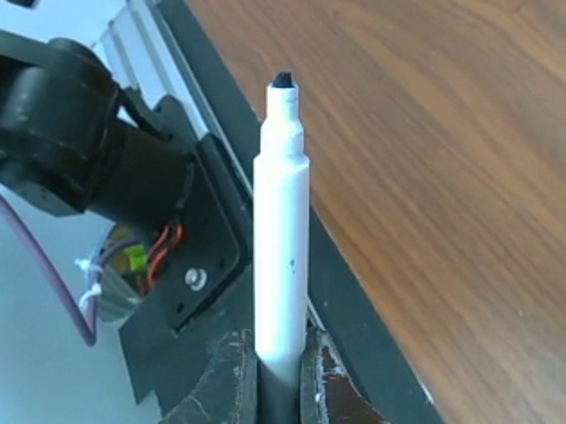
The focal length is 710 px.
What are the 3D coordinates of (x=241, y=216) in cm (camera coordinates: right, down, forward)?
(-2.5, 0.3, 43.3)

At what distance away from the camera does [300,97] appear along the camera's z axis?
0.449 meters

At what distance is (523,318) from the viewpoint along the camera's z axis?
28.2 centimetres

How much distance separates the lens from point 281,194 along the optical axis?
11.6 cm

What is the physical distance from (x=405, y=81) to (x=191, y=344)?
0.193m

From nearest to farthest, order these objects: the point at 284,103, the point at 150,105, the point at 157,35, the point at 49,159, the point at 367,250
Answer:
1. the point at 284,103
2. the point at 367,250
3. the point at 49,159
4. the point at 150,105
5. the point at 157,35

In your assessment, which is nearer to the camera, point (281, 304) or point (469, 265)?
point (281, 304)

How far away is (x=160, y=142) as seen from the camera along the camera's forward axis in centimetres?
46.5

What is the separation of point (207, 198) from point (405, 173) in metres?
0.144

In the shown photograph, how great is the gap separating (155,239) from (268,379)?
35.4 cm

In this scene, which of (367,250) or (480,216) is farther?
(367,250)

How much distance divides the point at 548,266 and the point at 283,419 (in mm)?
194

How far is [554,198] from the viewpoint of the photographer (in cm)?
29.6

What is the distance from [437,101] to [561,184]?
91 mm

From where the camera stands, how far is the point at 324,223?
38.8 centimetres

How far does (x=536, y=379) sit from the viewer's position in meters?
0.268

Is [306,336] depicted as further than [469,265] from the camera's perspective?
No

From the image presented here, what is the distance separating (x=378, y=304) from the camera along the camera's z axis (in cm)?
33.9

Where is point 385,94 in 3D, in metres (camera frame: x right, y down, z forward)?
(0.057, -0.064, 0.396)

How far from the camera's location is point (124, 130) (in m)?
0.440

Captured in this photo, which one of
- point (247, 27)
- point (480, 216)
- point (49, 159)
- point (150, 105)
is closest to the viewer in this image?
point (480, 216)

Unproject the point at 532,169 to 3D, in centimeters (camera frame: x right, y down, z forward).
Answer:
(10.9, -1.8, 30.9)

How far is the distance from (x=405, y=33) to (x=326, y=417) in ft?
1.111
